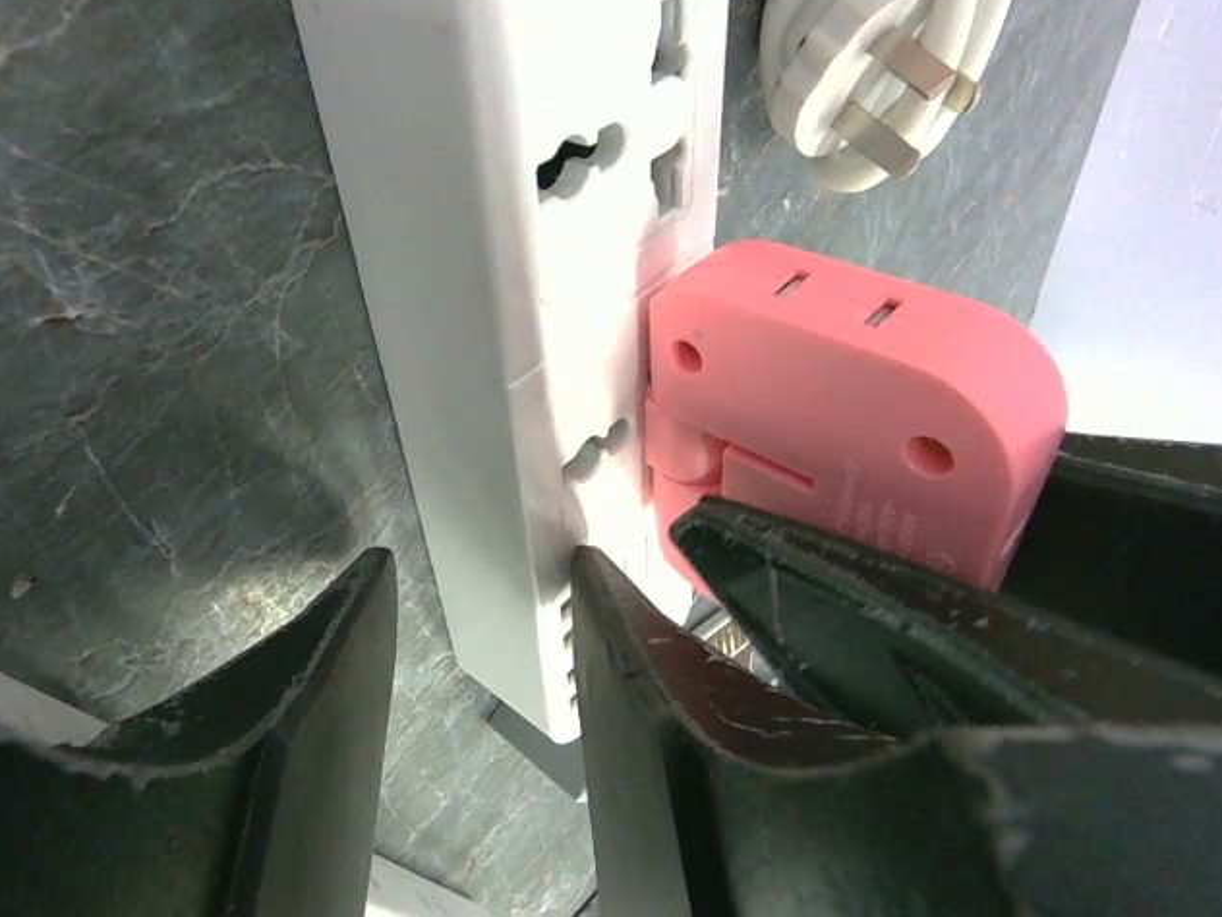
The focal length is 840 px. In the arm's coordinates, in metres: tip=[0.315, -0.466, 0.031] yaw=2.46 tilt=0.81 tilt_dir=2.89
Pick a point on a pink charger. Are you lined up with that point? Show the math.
Pink charger: at (855, 395)
Going straight down, the gripper lands at: (480, 560)
Error right in the image ≈ 0.018 m
Error up in the image ≈ 0.046 m
Image right, in the arm's axes = (cos(yaw), sin(yaw)) = (cos(2.46), sin(2.46)) = (-0.777, 0.630)
Image up, in the arm's axes = (-sin(yaw), cos(yaw)) = (-0.630, -0.777)
Move = error right × image right + error up × image up = 0.018 × (-0.777, 0.630) + 0.046 × (-0.630, -0.777) = (-0.043, -0.024) m
New position = tip + move = (0.315, -0.466) + (-0.043, -0.024) = (0.272, -0.490) m
Distance to move = √((-0.043)² + (-0.024)²) = 0.049 m
Lined up (within 0.02 m)? 0.049 ≥ 0.02, so no
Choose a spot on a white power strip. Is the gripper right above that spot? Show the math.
White power strip: at (521, 105)
Going straight down, the gripper lands at: (480, 560)
Error right in the image ≈ -0.007 m, ignoring height (the point only appears right of the landing spot because of the viewpoint)
Error up in the image ≈ 0.079 m
Image right, in the arm's axes = (cos(yaw), sin(yaw)) = (cos(2.46), sin(2.46)) = (-0.777, 0.630)
Image up, in the arm's axes = (-sin(yaw), cos(yaw)) = (-0.630, -0.777)
Move = error right × image right + error up × image up = -0.007 × (-0.777, 0.630) + 0.079 × (-0.630, -0.777) = (-0.044, -0.066) m
New position = tip + move = (0.315, -0.466) + (-0.044, -0.066) = (0.271, -0.532) m
Distance to move = √((-0.044)² + (-0.066)²) = 0.079 m
Lined up (within 0.02 m)? 0.079 ≥ 0.02, so no
